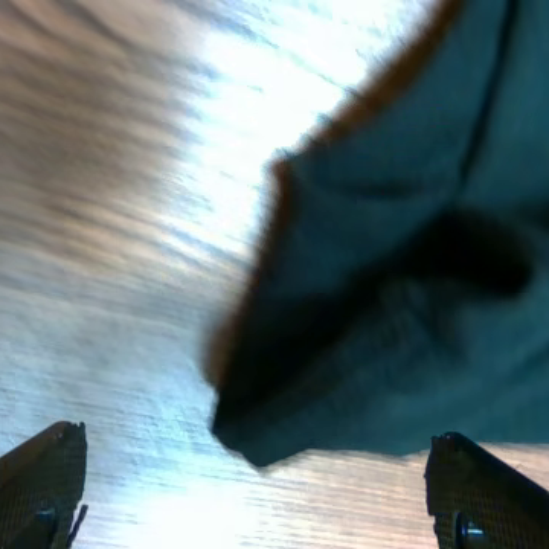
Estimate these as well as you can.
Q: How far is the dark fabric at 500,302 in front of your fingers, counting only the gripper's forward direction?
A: 4.7 cm
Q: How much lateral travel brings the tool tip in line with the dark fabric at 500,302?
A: Right: 6.6 cm
